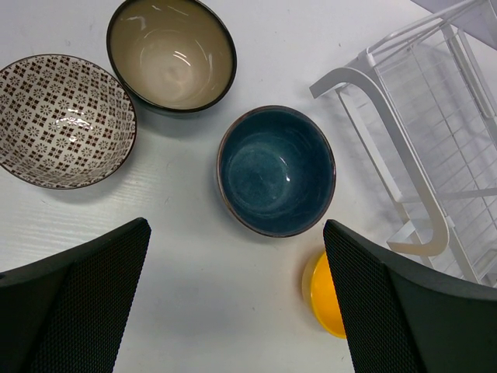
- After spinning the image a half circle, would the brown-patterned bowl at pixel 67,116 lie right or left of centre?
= right
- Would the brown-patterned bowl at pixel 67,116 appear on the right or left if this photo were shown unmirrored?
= left
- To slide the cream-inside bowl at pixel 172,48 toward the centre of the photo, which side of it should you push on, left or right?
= left
